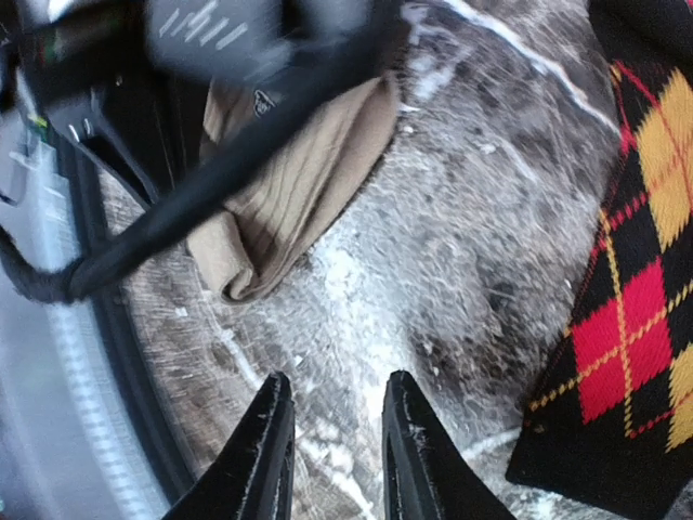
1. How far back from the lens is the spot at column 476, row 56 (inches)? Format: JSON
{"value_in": 5.3}
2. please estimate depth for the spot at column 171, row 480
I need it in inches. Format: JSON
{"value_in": 7.6}
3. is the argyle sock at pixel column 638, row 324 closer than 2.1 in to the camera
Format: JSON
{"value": false}
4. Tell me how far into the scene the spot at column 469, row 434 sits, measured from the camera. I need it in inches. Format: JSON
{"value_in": 4.8}
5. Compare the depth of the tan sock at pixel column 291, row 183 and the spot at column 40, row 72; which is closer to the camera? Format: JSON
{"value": "spot at column 40, row 72"}
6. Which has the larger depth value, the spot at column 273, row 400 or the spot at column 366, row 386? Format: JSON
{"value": "spot at column 366, row 386"}
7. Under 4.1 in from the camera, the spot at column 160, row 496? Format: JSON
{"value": false}
